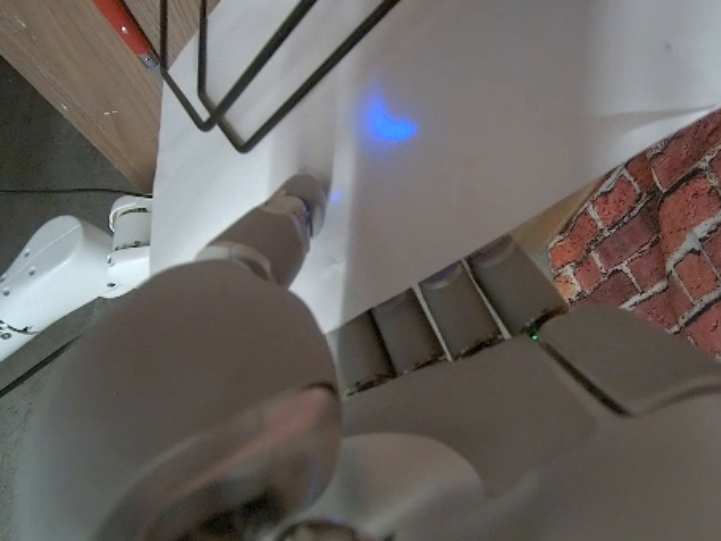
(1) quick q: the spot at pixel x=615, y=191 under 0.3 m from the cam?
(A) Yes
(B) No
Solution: (B)
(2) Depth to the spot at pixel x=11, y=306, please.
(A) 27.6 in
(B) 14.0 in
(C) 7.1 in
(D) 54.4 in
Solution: (B)
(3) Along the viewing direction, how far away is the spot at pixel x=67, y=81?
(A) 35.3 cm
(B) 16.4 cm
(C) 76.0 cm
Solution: (A)
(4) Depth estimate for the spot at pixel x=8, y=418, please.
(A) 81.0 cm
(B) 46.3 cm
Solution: (A)
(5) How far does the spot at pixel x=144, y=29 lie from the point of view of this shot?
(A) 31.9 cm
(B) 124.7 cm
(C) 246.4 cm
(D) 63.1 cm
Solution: (A)
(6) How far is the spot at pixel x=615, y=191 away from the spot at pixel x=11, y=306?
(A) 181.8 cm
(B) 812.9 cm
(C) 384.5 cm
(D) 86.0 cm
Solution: (D)
